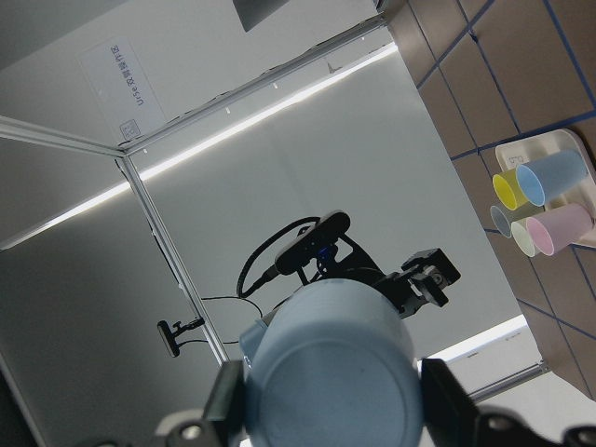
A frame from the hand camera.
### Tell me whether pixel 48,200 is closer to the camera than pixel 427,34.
no

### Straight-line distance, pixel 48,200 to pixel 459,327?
2.60 m

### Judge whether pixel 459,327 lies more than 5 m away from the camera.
no

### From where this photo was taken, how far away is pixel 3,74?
2.62 m

